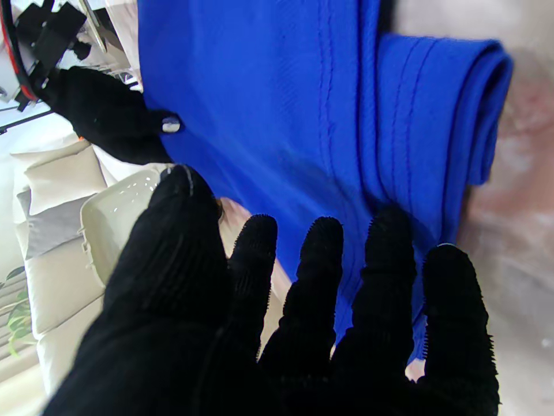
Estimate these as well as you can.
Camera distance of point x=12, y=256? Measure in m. I'd estimate 0.636 m.
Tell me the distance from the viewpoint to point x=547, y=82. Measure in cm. Close to 8.4 cm.
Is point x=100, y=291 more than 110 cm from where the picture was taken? no
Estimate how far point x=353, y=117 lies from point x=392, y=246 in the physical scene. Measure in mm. I get 51 mm.
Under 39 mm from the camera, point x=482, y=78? no
